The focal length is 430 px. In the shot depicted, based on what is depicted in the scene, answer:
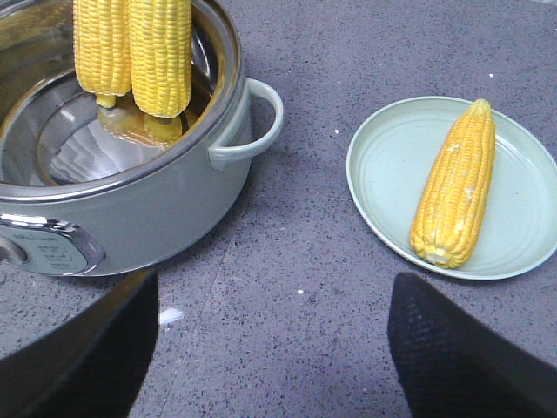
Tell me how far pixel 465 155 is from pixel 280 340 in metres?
0.22

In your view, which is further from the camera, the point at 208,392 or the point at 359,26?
the point at 359,26

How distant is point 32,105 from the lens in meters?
0.39

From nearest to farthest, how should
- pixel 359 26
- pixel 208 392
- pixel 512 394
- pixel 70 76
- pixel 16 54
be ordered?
1. pixel 512 394
2. pixel 208 392
3. pixel 16 54
4. pixel 70 76
5. pixel 359 26

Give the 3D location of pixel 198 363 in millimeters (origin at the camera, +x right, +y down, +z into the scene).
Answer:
(-60, 128, 332)

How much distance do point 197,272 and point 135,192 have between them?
123mm

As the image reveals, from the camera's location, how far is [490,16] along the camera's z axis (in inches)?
22.13

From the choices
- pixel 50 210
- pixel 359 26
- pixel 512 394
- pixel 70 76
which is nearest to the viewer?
pixel 512 394

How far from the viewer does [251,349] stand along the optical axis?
33.7cm

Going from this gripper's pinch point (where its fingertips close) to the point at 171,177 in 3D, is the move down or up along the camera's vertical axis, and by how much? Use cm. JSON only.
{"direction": "up", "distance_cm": 4.2}

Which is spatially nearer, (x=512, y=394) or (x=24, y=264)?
(x=512, y=394)

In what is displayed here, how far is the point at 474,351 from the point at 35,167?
379 millimetres

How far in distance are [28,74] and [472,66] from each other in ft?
1.53

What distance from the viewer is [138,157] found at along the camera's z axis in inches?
15.23

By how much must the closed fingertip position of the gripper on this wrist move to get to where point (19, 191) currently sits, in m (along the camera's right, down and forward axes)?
(-0.150, -0.033, 0.133)

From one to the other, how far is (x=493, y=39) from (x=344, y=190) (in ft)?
0.99

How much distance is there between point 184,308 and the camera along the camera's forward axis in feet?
1.16

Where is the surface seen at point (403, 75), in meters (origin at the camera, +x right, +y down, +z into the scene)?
(0.144, -0.140, 0.500)

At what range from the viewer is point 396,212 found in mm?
397

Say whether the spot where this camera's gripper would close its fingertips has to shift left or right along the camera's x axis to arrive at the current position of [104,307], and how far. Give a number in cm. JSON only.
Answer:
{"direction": "left", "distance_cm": 3.7}

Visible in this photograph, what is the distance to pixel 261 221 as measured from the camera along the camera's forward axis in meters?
0.40

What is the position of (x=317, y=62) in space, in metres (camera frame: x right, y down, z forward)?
(0.046, -0.158, 0.510)

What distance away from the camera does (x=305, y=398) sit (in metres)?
0.32

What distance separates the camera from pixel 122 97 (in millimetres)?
380

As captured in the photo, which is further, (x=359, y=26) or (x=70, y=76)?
(x=359, y=26)

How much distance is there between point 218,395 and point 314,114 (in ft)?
0.95

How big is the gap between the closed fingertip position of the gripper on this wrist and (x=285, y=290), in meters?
0.25
